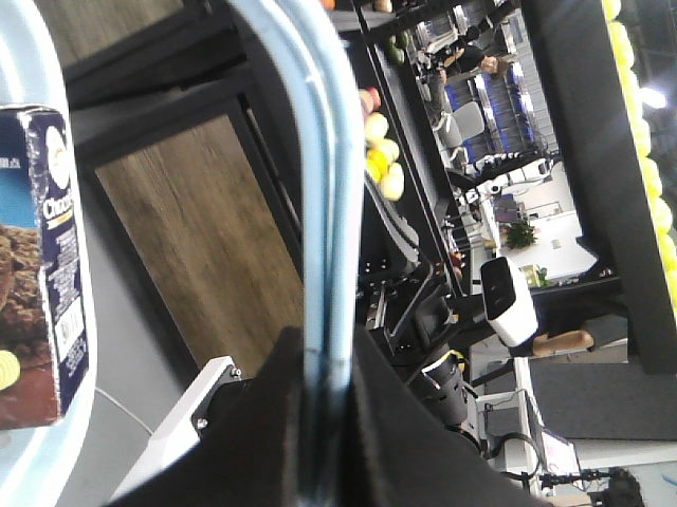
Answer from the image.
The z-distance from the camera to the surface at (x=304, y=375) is 9.5 cm.
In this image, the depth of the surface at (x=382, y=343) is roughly 36.8 cm.
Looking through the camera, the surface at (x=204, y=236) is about 128.0 cm away.
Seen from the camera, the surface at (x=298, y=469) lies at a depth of 9.2 cm.
